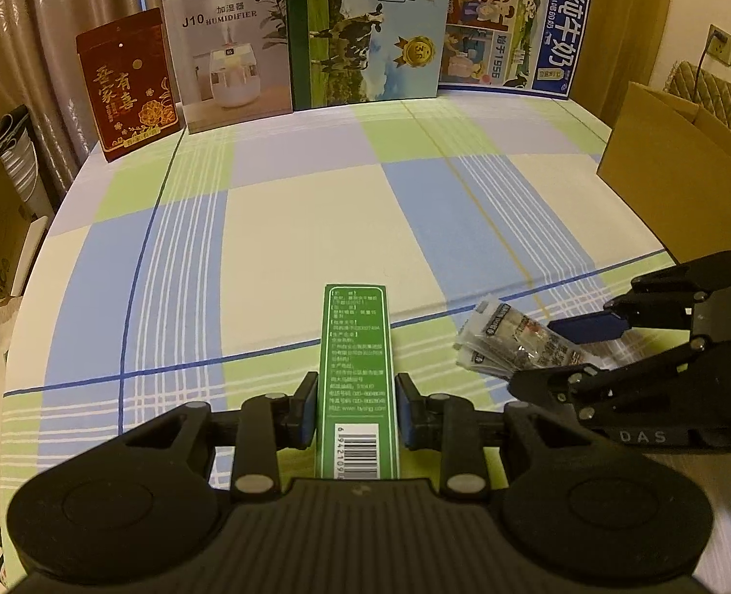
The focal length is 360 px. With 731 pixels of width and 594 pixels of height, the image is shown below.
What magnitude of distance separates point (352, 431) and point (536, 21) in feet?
1.998

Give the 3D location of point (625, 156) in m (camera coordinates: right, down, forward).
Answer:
(0.289, -0.155, 0.305)

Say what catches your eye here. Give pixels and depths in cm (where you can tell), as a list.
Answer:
- open cardboard box (675, 178)
- long green box (357, 352): 14.7 cm
- white humidifier box (229, 62): 32.6 cm
- red box (128, 96): 30.7 cm
- packet (505, 338): 19.2 cm

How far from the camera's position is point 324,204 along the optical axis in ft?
0.967

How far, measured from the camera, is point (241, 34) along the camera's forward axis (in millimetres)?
304

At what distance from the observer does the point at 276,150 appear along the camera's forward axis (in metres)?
0.349

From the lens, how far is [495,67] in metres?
0.458

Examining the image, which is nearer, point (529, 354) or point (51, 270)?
point (529, 354)

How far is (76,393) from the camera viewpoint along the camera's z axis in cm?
17.9

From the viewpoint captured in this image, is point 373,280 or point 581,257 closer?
point 373,280

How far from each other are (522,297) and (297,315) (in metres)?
0.156

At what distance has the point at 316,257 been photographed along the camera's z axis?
259 mm

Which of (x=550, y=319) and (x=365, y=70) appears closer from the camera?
(x=550, y=319)

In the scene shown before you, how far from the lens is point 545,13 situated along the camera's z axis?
0.380 m

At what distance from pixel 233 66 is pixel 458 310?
14.05 inches

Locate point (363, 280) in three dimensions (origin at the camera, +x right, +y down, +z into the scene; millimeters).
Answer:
(-2, -12, 247)

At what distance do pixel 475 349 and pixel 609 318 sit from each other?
83 millimetres

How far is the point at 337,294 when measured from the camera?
167mm
